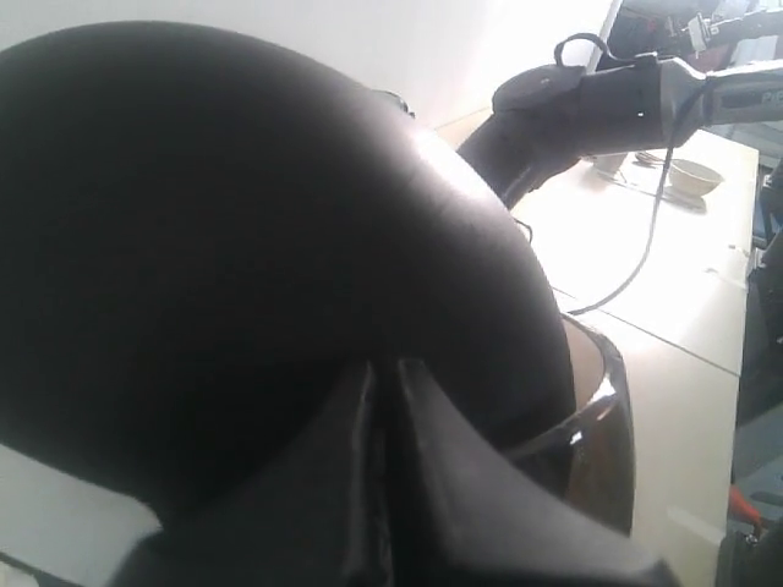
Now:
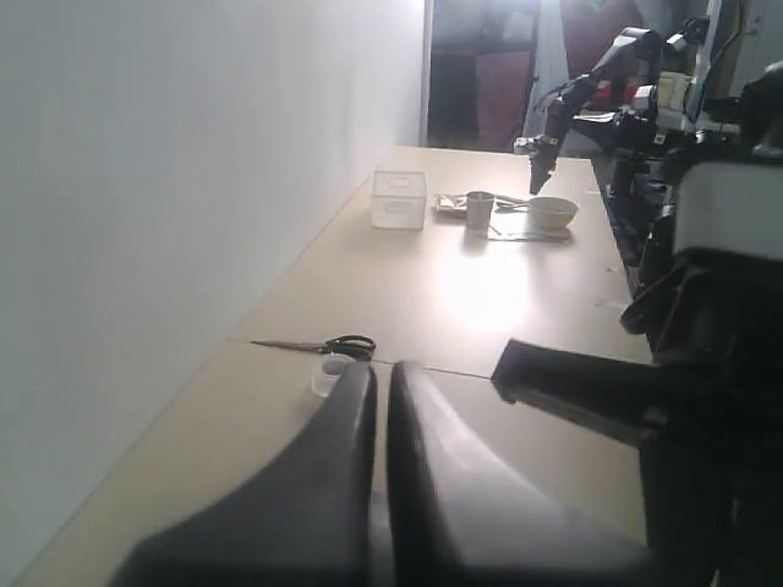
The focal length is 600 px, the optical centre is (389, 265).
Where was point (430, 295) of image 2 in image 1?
[527, 207]
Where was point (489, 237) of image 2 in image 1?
[615, 181]
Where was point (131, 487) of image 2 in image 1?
hidden
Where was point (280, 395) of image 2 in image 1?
hidden
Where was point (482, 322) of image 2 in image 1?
[571, 245]
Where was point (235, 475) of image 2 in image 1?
hidden
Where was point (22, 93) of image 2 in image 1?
out of view
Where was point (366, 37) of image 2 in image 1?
out of view
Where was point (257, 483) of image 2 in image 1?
on the gripper
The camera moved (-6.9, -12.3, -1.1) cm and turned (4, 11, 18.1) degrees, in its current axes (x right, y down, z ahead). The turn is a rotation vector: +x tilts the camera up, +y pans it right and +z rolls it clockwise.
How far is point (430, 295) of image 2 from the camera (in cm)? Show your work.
In image 1: (527, 207)
Lens distortion: small
With the camera's turn undone = (527, 207) rotated by (-4, -11, -18.1) degrees = (393, 228)
Shift in y = 228 - 295 = -67 px
Pixels from centre = 228 - 265 = -37 px
Depth = (focal length * move down - pixels from centre * move ahead) / shift = (600 * (-12.3) - (-37) * (-1.1)) / (-67) = (-7380 - 40.7) / (-67) = -7420.7 / (-67) = 110.8 cm
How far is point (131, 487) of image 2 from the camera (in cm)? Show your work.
In image 1: hidden, so can't triangulate
Depth by eye ≈ 69.2 cm
